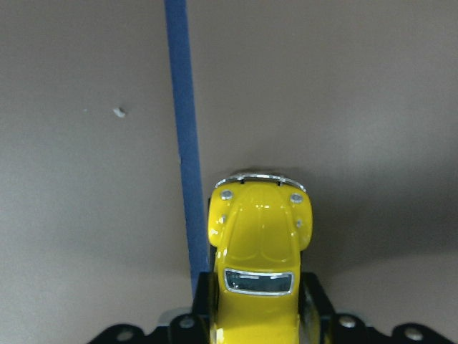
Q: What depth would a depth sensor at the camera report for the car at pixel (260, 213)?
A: about 14.1cm
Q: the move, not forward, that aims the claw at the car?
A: right: 0.0cm, up: 4.2cm
